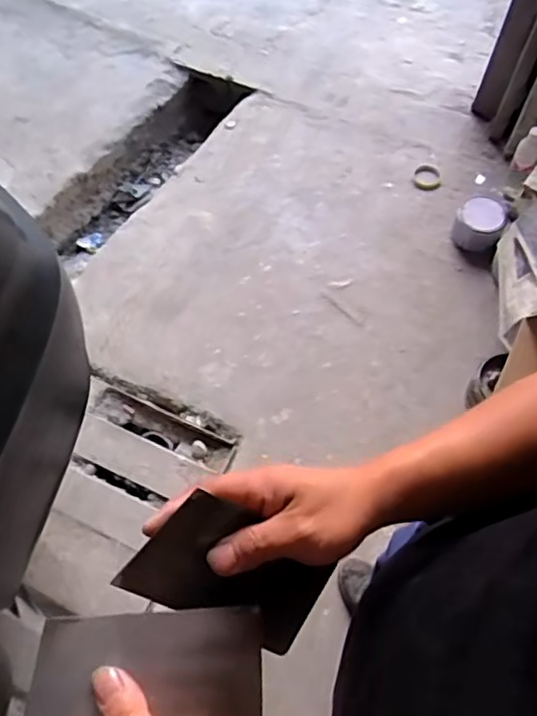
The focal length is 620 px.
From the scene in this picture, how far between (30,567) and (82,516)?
14.1cm

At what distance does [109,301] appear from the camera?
65.48 inches

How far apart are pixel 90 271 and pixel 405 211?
0.91m

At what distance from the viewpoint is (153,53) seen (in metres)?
2.09

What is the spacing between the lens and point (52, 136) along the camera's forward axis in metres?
1.87

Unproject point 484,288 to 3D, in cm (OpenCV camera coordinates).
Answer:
(58.9, -19.1, 168.1)

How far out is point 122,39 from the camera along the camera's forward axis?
83.69 inches

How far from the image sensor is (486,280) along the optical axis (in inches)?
66.14

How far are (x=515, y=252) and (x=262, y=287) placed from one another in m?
0.62

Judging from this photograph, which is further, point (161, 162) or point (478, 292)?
point (161, 162)

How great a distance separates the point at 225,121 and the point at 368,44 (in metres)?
0.70

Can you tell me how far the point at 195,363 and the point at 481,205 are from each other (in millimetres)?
890

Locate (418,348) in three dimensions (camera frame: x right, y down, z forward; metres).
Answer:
(0.387, -0.024, 1.590)

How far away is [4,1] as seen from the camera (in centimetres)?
219.3

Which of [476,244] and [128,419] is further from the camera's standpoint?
[476,244]

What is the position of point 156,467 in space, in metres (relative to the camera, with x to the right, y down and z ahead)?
(-0.254, 0.247, 1.406)

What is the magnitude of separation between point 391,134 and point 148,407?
1145mm

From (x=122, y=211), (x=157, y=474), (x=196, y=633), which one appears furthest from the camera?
(x=122, y=211)

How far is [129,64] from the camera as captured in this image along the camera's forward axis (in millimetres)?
2074

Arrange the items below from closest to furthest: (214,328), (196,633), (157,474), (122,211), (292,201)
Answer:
(196,633) → (157,474) → (214,328) → (292,201) → (122,211)

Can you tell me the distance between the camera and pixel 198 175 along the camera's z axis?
1850 millimetres

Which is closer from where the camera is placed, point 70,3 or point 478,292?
point 478,292

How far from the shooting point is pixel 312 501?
1.232 feet
